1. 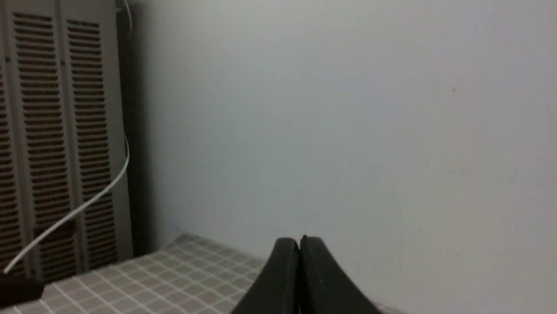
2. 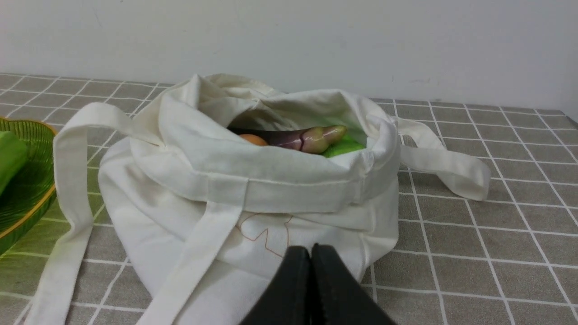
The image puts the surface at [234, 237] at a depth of 255 mm.
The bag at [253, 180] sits 244 mm from the camera.
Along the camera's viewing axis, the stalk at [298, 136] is 360 mm out.
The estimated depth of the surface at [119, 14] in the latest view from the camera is 497 mm.
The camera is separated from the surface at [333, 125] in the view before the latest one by 667 mm.
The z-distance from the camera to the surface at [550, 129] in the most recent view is 481 mm.
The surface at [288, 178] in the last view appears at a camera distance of 244 mm.
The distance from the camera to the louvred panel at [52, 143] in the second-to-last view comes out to 929 mm.
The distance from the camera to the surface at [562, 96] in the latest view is 503 mm.
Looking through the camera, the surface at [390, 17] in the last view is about 464 mm away.
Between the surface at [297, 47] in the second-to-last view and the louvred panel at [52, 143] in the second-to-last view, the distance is 630 mm.
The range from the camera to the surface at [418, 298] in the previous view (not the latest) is 105 mm.
